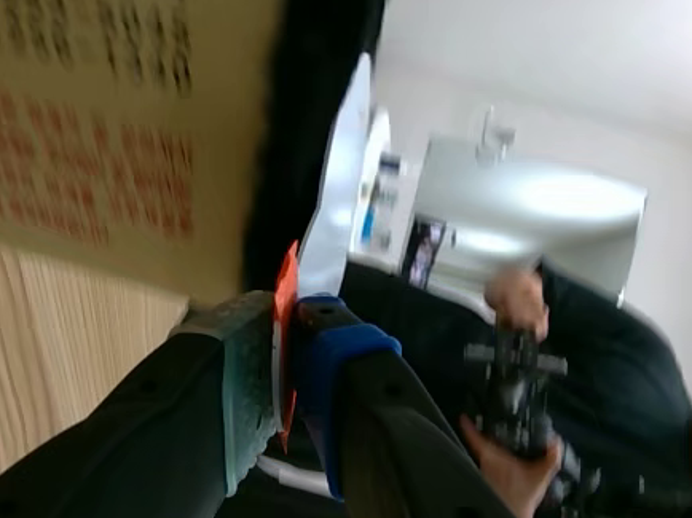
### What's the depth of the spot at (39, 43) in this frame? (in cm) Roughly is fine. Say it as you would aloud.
thirteen centimetres

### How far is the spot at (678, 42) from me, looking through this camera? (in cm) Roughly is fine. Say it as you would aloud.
one hundred seventy-eight centimetres

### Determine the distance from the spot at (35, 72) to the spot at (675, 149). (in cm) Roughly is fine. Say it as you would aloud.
two hundred sixty-eight centimetres

